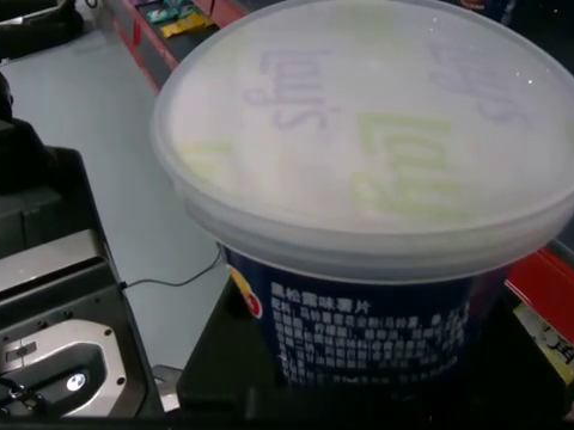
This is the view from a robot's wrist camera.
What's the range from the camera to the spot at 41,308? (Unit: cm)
Somewhere near 45.3 cm.

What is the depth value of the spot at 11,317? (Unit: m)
It's 0.445 m away.

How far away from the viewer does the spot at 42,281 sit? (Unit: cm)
45.2 cm, roughly.

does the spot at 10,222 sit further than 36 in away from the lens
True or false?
False

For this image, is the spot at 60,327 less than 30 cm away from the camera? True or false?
False

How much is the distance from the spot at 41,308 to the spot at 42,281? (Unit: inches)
approx 1.2 in

